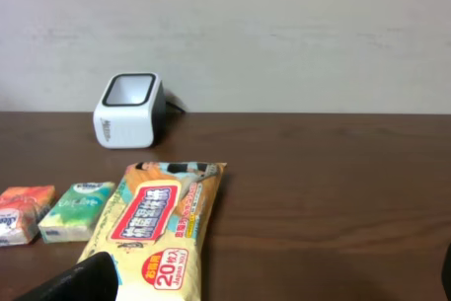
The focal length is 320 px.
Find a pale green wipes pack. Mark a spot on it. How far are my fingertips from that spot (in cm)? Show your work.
Where the fingertips would meet: pixel (272, 279), depth ≈ 9.5 cm
Pale green wipes pack: pixel (66, 226), depth ≈ 31.2 cm
Forward = object depth - fingertip depth = 31.2 - 9.5 = 21.7 cm
Right of the fingertips ≈ -20.3 cm
Down from the fingertips ≈ 2.9 cm
Total distance = sqrt(forward^2 + right^2 + down^2) = sqrt(21.7^2 + (-20.3)^2 + 2.9^2) = 29.9 cm
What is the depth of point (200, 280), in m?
0.262
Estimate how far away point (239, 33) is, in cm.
54.4
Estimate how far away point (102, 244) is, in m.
0.271
